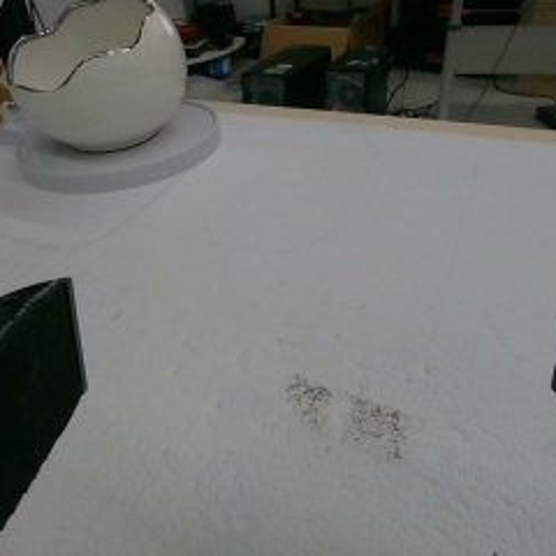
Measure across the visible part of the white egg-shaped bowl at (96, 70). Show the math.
True span: about 13.4 cm
Edges: (8, 75), (184, 75)
Span in pixels = 184 - 8 = 176 px
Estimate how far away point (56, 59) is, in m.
0.418
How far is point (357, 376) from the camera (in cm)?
21.2
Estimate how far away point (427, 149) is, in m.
0.383
